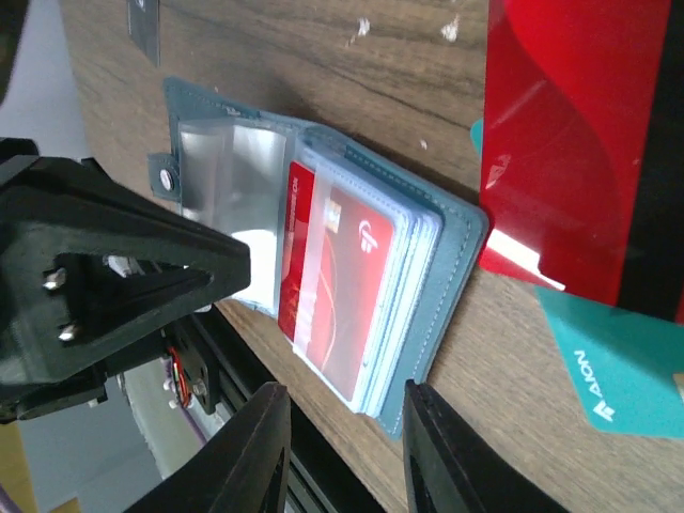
Operator: Work out which of the surface at (604,438) and the surface at (262,435) is closer to the camera.
Robot: The surface at (262,435).
Operator: Depth estimate for the surface at (452,245), please.
Robot: 11.8 cm.
Operator: Depth estimate for the surface at (457,235), please.
Robot: 11.6 cm.
Operator: The surface at (140,484) vs the surface at (236,381): is the first one nearer the camera? Answer yes or no.
Robot: No.
Operator: What distance separates the surface at (422,486) from the camera?
Robot: 8.2 cm.
Operator: How far is the surface at (236,381) from the surface at (452,245)?
Robot: 23.5 cm.
